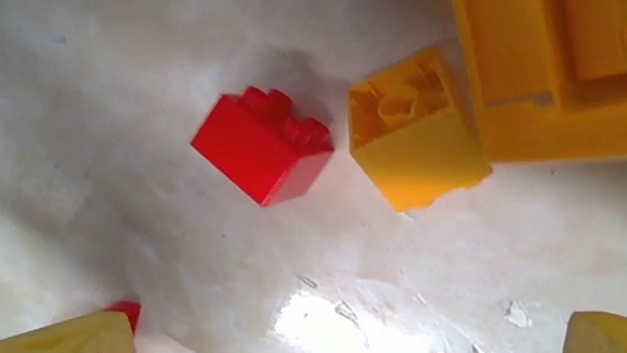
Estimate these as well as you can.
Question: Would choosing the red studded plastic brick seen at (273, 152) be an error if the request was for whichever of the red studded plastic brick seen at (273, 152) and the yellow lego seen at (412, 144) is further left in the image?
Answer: No

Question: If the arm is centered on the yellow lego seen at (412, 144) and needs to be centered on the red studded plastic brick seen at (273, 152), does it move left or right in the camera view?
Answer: Left

